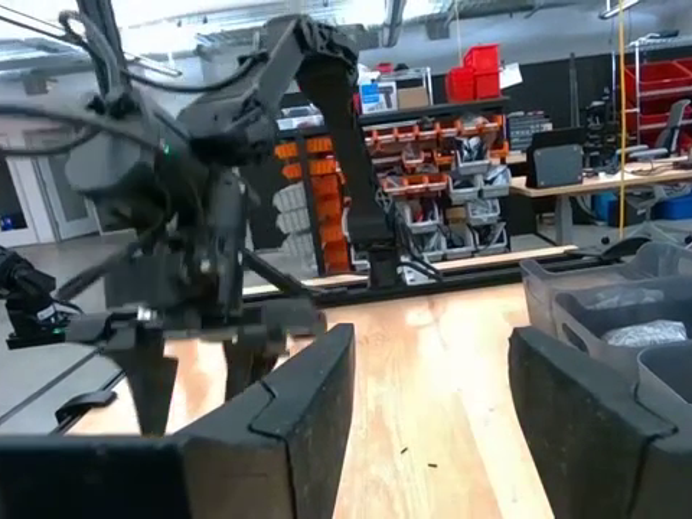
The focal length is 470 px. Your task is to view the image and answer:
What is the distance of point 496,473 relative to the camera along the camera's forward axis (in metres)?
0.341

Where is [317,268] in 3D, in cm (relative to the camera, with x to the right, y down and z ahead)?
(-15.8, 5.5, 277.1)

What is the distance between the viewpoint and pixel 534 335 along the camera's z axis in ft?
0.294

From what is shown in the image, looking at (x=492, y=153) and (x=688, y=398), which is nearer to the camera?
(x=688, y=398)

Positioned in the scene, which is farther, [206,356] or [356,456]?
[206,356]

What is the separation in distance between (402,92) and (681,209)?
2488 millimetres

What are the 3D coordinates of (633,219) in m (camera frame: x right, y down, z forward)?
(2.265, -0.313, 3.472)

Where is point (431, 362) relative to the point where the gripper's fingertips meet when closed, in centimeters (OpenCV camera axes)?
(7.9, 9.9, 41.8)

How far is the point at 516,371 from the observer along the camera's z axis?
9.3 centimetres

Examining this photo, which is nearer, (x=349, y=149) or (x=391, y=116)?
(x=349, y=149)

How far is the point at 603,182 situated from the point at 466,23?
307.4 centimetres

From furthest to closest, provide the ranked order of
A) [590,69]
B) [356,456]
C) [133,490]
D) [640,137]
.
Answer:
[590,69] → [640,137] → [356,456] → [133,490]

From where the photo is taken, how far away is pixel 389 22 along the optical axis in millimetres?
4493

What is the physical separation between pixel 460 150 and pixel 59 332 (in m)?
1.857

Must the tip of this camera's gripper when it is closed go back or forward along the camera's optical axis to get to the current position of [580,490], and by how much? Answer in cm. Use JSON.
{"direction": "back", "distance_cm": 3.9}

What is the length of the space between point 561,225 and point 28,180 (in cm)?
481.6

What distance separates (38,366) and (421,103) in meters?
2.733

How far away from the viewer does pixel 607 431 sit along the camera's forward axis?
0.061 m

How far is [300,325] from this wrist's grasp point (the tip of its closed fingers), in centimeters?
21.0

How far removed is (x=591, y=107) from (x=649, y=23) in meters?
0.923

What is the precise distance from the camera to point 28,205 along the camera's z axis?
185.11 inches

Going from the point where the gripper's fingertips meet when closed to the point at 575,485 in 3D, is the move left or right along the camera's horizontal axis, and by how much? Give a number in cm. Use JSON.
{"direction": "right", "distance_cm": 1.7}

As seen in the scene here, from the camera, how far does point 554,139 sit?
82.77 inches

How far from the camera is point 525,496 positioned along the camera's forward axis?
1.032 ft

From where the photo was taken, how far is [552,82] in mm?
4205

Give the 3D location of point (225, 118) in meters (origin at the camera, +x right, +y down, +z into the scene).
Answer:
(-0.092, -0.108, 0.366)

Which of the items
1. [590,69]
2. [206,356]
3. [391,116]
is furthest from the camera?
[590,69]
